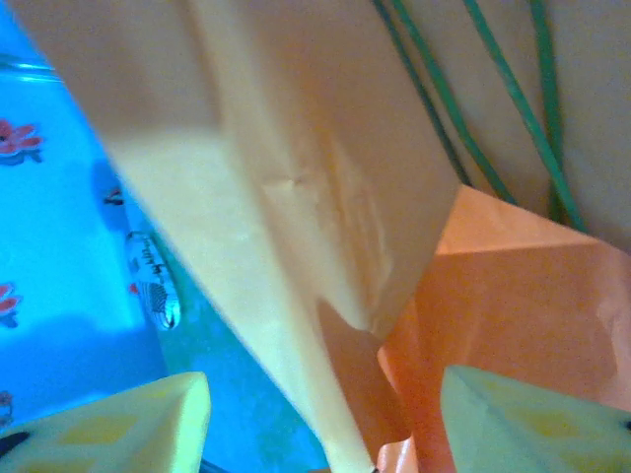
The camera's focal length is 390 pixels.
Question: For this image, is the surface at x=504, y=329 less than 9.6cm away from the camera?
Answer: nope

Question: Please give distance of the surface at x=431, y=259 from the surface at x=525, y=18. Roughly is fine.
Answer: 13cm

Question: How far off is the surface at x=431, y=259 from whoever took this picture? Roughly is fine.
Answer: 22cm

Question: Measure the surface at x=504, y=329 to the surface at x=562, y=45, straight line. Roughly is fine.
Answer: 13cm

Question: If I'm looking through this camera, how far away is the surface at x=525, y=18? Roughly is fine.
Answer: 17cm

